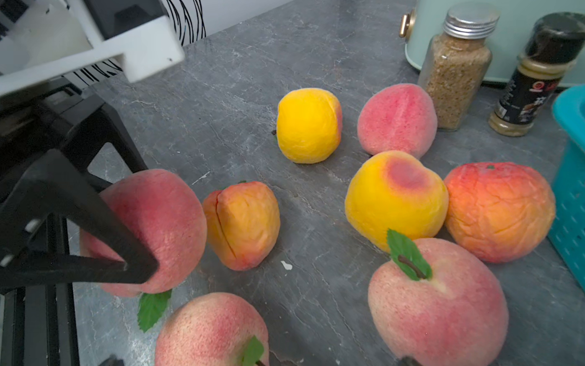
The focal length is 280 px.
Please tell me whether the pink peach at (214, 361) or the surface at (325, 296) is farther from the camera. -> the surface at (325, 296)
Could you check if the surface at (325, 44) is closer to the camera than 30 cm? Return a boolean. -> false
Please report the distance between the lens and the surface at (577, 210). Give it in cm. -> 22.8 cm
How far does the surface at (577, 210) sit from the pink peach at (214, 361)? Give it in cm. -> 26.8 cm
